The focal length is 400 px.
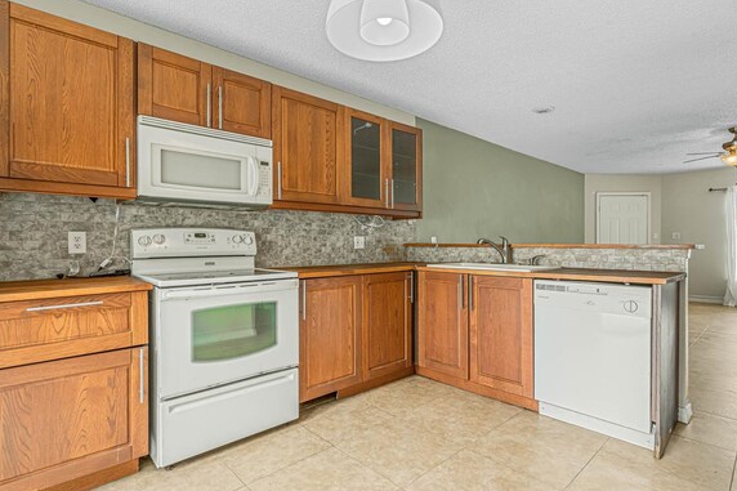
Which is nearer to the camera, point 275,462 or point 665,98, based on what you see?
point 275,462

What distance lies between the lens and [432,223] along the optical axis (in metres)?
4.24

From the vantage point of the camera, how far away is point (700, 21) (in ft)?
7.50

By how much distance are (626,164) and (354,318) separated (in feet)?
19.5

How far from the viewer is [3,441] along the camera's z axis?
5.10ft

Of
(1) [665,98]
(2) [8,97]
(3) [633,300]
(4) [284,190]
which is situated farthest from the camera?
(1) [665,98]

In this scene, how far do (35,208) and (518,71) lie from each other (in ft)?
10.3

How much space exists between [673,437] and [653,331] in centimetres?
70

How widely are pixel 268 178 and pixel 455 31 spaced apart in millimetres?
1436

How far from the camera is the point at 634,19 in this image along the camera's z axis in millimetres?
2280

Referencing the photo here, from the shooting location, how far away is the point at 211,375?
6.68 ft

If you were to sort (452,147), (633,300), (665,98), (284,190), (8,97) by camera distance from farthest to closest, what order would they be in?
(452,147), (665,98), (284,190), (633,300), (8,97)

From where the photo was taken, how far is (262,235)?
287 centimetres

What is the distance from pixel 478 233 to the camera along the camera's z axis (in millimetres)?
4876

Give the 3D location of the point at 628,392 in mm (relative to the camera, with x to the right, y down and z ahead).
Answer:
(1368, 774, 2103)

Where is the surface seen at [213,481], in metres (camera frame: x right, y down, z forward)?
(-0.70, 1.07, 1.82)

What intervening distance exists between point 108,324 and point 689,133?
19.3ft

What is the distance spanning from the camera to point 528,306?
2.49 metres

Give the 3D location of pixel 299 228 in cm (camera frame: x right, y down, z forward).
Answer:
(-53, -13, 310)

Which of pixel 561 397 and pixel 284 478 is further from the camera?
pixel 561 397

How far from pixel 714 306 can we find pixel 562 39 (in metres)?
6.47

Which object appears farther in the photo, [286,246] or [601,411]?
[286,246]

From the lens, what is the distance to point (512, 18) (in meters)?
2.27
